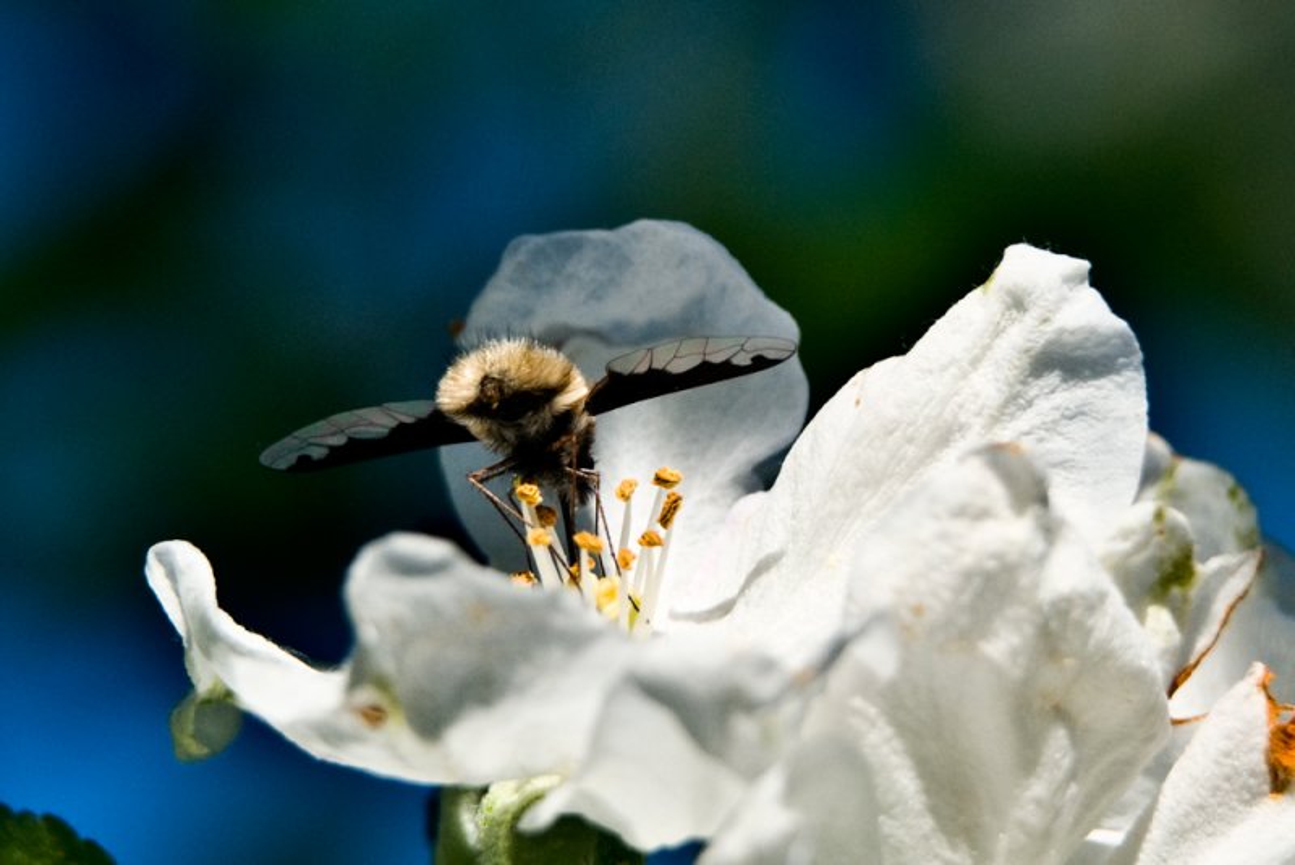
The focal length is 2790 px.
camera range to the bee fly: 128 mm
camera range to the white petal at [497, 690]: 96 mm
camera range to the spot at pixel [334, 548]: 170 mm
camera range to the spot at pixel [824, 734]: 96 mm
camera range to the spot at pixel [1046, 374]: 112 mm
camera range to the spot at pixel [190, 506]: 170 mm
